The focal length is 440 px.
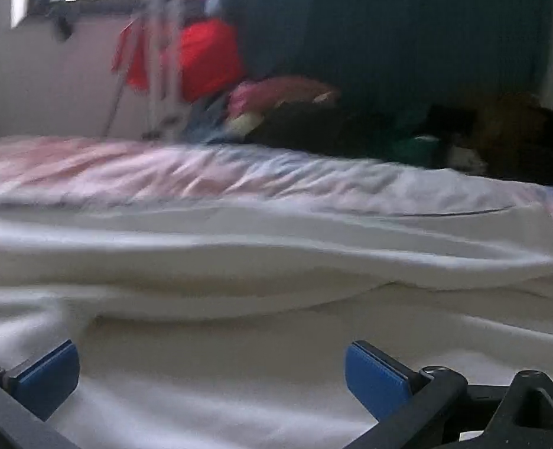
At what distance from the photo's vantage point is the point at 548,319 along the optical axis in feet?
1.431

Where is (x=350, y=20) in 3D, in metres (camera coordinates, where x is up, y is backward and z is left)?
(0.782, -1.567, -0.306)

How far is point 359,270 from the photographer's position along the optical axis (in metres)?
0.393

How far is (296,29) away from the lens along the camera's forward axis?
1549 mm

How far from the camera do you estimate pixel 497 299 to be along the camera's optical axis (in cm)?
44.9

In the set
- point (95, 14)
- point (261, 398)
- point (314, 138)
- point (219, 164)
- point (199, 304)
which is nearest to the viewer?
point (261, 398)

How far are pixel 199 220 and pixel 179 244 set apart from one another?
120 millimetres

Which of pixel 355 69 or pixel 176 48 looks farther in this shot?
pixel 355 69

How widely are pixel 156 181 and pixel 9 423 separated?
545mm

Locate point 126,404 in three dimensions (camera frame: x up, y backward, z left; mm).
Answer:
(-119, -260, 96)

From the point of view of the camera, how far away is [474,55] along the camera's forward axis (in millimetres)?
1692

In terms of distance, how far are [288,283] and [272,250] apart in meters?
0.031

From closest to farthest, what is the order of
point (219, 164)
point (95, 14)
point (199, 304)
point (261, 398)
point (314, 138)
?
point (261, 398)
point (199, 304)
point (219, 164)
point (314, 138)
point (95, 14)

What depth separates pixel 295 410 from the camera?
11.31 inches

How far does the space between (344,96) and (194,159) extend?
46.39 inches

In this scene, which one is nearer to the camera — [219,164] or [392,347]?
[392,347]

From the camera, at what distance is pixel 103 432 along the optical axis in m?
0.235

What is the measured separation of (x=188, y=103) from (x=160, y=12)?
0.376m

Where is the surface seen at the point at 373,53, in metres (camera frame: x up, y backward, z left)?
(0.674, -1.636, -0.400)

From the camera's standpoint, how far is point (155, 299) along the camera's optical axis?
1.085 ft

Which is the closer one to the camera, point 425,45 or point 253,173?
point 253,173

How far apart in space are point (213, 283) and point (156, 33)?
3.086ft

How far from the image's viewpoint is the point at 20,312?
0.272 metres
